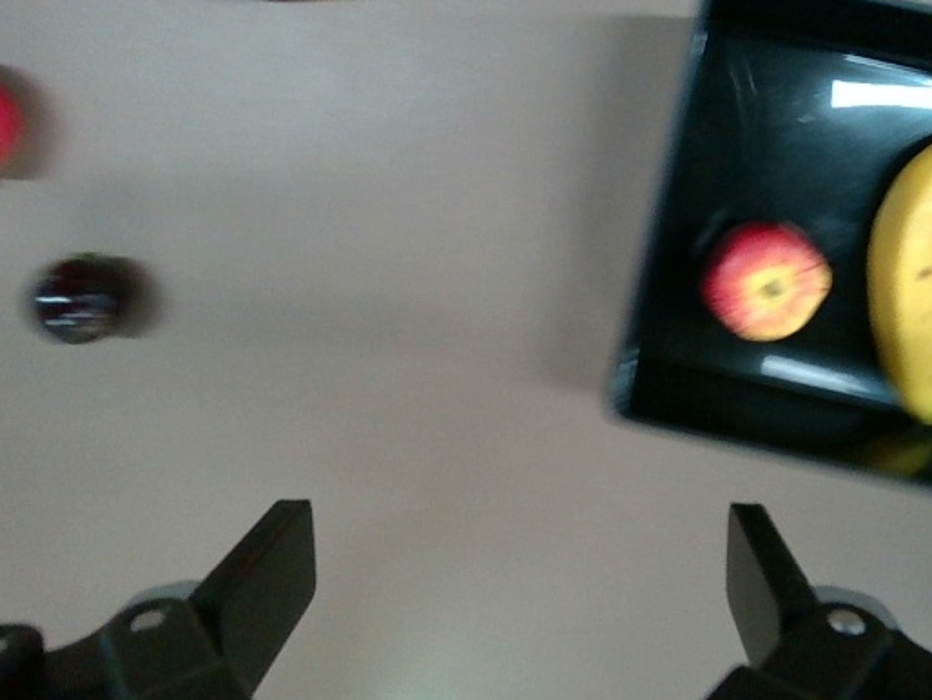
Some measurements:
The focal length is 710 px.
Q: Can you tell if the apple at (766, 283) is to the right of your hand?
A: yep
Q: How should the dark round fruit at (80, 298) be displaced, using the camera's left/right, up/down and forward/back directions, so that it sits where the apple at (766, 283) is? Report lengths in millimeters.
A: right by 443 millimeters, up by 11 millimeters and back by 74 millimeters
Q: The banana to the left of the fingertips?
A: nope
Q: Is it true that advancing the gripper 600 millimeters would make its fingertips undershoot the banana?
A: nope
